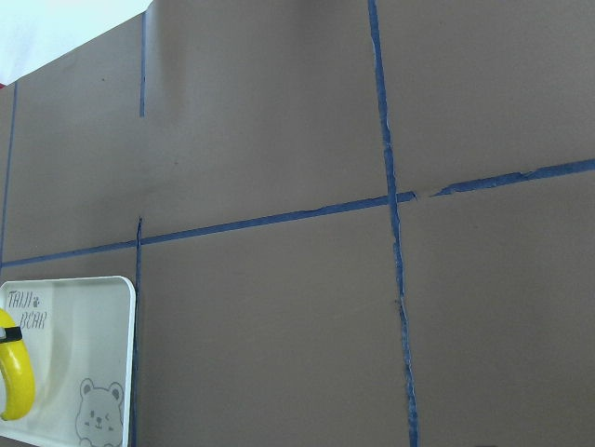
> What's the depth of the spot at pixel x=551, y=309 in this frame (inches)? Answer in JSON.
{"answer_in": 14.8}
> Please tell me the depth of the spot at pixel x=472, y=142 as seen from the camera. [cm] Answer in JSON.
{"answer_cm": 43.1}
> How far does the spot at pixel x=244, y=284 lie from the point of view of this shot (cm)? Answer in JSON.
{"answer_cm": 54.5}
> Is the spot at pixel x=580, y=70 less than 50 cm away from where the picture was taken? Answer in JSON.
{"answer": true}
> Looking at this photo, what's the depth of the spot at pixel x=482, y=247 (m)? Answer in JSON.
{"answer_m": 0.412}
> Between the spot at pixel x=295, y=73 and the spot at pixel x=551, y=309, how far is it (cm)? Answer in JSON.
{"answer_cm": 39.4}
